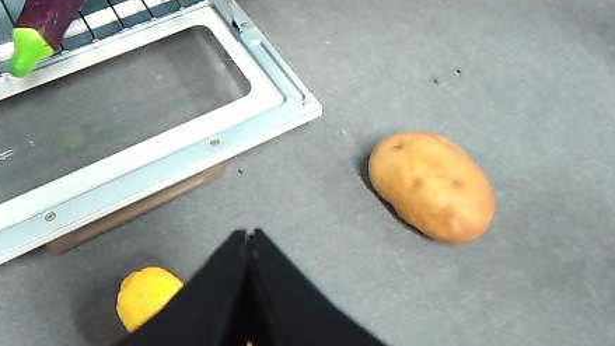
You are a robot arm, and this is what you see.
(1) Which would leave more of the scene visible when the robot holds it up to its camera, the potato at (422,171) or the green cap at (30,45)? Return JSON.
Solution: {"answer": "the green cap"}
(2) Relative to the potato at (422,171), is the camera's pointing error a leftward one? Return JSON.
Solution: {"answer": "yes"}
(3) Is it accurate to tell a viewer of this photo that the potato at (422,171) sits on the right side of the oven at (163,83)? Return JSON.
Solution: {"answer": "yes"}
(4) In a left-to-right mirrored copy of this picture, which half holds the green cap at (30,45): left or right? Return JSON.
Solution: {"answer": "right"}
(5) Which way, right or left in the camera's view, would the green cap at (30,45) move if kicked on the side turned toward the oven at (163,83)? Return JSON.
Solution: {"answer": "left"}
(6) If this photo were turned upside down, which would then appear lower in it: the potato at (422,171) or the green cap at (30,45)? Return JSON.
Solution: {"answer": "the green cap"}
